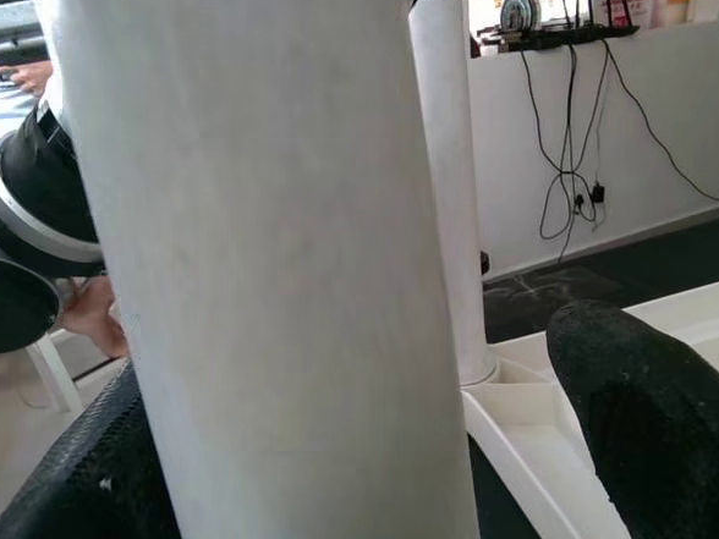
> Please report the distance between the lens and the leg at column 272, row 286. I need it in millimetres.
53 millimetres
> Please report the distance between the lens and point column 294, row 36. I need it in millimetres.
50 millimetres
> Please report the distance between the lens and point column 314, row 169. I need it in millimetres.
53 millimetres
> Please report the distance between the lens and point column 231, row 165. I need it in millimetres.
53 millimetres
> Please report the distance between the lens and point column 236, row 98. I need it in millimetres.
51 millimetres
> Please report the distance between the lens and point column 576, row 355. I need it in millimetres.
85 millimetres
